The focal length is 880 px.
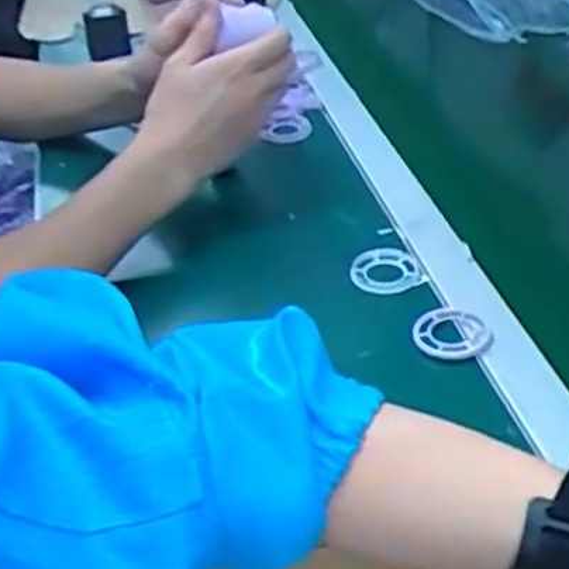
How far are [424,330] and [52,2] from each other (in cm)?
75.3

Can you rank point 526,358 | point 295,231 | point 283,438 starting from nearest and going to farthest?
point 283,438
point 526,358
point 295,231

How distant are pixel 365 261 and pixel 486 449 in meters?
0.348

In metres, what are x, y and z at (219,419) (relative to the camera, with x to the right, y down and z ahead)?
(-0.025, 0.051, 0.330)

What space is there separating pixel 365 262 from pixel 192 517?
16.03 inches

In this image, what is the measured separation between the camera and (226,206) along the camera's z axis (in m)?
0.794

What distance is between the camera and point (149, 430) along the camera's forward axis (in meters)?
0.303

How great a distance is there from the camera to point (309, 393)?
0.346 meters

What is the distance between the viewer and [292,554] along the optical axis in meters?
0.340

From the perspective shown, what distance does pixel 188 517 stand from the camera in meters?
0.294

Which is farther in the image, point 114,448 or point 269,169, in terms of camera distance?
point 269,169

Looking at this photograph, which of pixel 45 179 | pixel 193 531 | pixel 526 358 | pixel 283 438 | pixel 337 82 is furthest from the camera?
pixel 337 82

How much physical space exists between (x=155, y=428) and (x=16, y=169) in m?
1.027

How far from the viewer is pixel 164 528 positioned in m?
0.294

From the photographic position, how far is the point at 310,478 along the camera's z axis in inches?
13.11

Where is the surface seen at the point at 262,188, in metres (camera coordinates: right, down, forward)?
(-0.020, -0.090, 0.819)

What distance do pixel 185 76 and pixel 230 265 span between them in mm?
153

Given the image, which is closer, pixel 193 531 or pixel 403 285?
pixel 193 531

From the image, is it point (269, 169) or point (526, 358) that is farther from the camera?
point (269, 169)

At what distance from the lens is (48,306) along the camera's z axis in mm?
337

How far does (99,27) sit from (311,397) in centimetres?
80.4

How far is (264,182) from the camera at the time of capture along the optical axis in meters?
0.822

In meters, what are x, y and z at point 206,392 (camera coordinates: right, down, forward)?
(-0.030, 0.041, 0.333)
